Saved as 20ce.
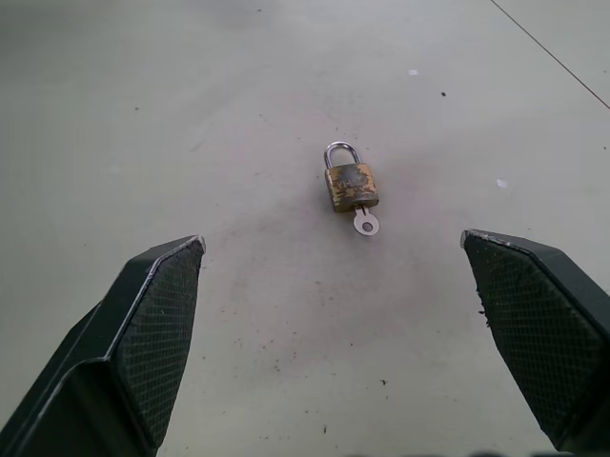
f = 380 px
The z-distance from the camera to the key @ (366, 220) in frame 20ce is 19.5 cm.
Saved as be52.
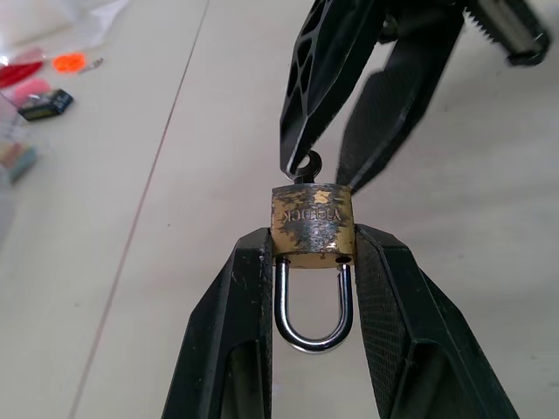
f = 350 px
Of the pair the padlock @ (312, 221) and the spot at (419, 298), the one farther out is the padlock @ (312, 221).
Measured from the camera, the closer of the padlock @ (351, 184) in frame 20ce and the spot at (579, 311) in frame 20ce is the spot at (579, 311) in frame 20ce.
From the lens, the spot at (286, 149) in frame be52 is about 10.9 cm away.
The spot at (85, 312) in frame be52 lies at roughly 19.9 cm from the camera.
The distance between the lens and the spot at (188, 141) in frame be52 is 26.9 cm.
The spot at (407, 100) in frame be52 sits 10.5 cm from the camera.
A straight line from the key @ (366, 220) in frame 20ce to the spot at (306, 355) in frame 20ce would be 7.5 cm long.
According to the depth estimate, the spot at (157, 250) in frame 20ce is 8.2 cm from the camera.
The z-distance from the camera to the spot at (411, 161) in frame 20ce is 21.6 cm.
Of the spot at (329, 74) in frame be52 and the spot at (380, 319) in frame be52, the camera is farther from the spot at (329, 74) in frame be52.
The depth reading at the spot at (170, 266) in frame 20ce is 7.9 cm.
